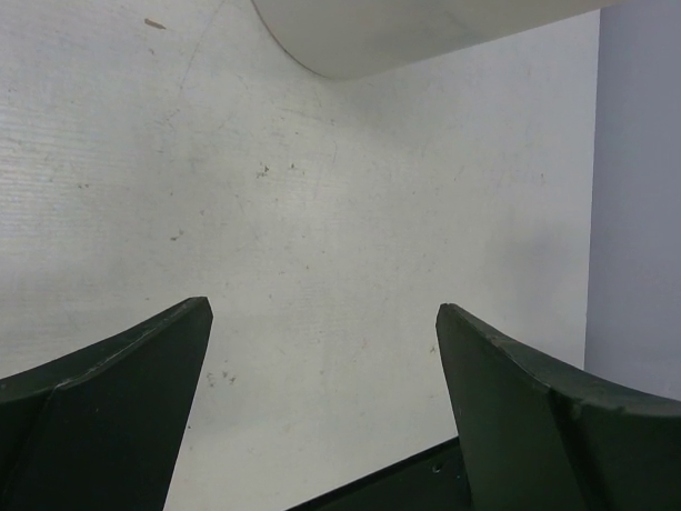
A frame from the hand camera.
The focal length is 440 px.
<question>For this image, determine the depth of the spot at (64, 443). Use cm. Use a full sentence.</question>
<answer>Along the camera's viewing axis, the spot at (64, 443) is 7.1 cm out.</answer>
<question>For this image, determine the depth of the bin at (406, 28). Use cm. Use a full sentence.</question>
<answer>Along the camera's viewing axis, the bin at (406, 28) is 25.7 cm out.</answer>
<question>For this image, determine the depth of the spot at (551, 422). Use cm. Use a full sentence.</question>
<answer>Along the camera's viewing axis, the spot at (551, 422) is 7.1 cm out.</answer>
<question>For this image, determine the depth of the spot at (269, 117). Use cm. Use a full sentence.</question>
<answer>Along the camera's viewing axis, the spot at (269, 117) is 32.0 cm out.</answer>
<question>For this image, determine the depth of the spot at (531, 32). Use cm. Use a full sentence.</question>
<answer>Along the camera's viewing axis, the spot at (531, 32) is 57.4 cm out.</answer>
<question>For this image, determine the depth of the spot at (270, 381). Use cm. Use a full sentence.</question>
<answer>Along the camera's viewing axis, the spot at (270, 381) is 32.9 cm out.</answer>
<question>Work out which of the spot at (467, 367) and the spot at (576, 252) is closer to the camera. Use a full sentence.</question>
<answer>Measured from the camera, the closer of the spot at (467, 367) and the spot at (576, 252) is the spot at (467, 367).</answer>
<question>How far does the bin at (406, 28) sit from the spot at (270, 381)? Use cm. Use a full sentence.</question>
<answer>The segment joining the spot at (270, 381) and the bin at (406, 28) has a length of 25.7 cm.</answer>
